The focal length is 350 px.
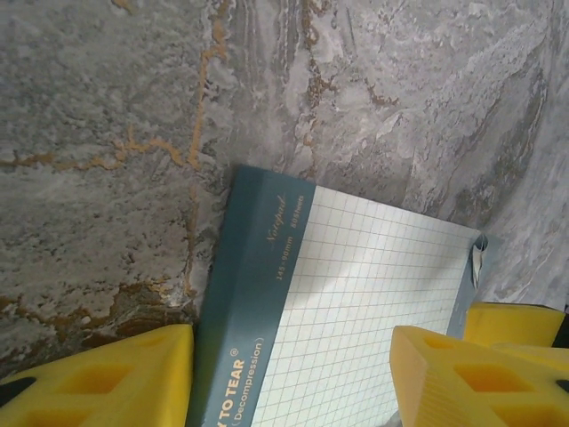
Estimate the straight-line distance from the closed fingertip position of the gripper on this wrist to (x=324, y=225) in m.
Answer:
0.035

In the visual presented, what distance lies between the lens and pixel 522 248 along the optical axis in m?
0.261

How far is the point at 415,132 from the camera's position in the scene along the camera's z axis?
139mm

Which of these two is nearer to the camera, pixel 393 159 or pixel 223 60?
pixel 223 60

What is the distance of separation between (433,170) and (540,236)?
0.194 m

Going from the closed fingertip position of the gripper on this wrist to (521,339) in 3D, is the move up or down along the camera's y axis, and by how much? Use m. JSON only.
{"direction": "down", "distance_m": 0.032}

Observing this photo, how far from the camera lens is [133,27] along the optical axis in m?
0.070

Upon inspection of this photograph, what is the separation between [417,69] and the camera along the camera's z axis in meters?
0.131

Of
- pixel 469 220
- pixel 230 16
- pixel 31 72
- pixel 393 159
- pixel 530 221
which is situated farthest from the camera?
pixel 530 221

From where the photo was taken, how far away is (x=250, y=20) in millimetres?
85

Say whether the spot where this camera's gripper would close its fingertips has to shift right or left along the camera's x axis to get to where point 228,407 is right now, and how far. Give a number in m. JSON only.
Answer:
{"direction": "left", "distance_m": 0.018}

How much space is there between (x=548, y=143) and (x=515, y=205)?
0.056m

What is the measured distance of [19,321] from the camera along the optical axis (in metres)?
0.069

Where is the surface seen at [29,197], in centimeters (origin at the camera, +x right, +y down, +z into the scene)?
(-4.9, -0.3, 6.5)

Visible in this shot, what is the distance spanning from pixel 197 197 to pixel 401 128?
8.5 centimetres

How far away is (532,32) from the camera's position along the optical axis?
0.610 ft

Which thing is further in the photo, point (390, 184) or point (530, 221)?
point (530, 221)

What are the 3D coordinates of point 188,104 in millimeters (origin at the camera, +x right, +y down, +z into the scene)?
(-23, -25, 80)

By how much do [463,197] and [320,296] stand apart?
111 millimetres

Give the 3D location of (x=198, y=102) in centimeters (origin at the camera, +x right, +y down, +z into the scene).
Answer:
(-2.1, -2.6, 8.2)

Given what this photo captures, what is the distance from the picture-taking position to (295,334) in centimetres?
10.7

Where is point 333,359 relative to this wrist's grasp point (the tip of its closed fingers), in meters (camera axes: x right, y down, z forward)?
(0.015, 0.017, 0.032)

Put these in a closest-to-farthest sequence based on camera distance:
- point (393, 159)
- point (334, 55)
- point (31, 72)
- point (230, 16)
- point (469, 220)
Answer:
point (31, 72) → point (230, 16) → point (334, 55) → point (393, 159) → point (469, 220)

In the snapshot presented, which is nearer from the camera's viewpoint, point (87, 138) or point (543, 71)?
point (87, 138)

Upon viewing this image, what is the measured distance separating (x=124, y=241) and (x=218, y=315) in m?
0.030

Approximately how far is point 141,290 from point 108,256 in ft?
0.039

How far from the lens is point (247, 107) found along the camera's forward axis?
90 mm
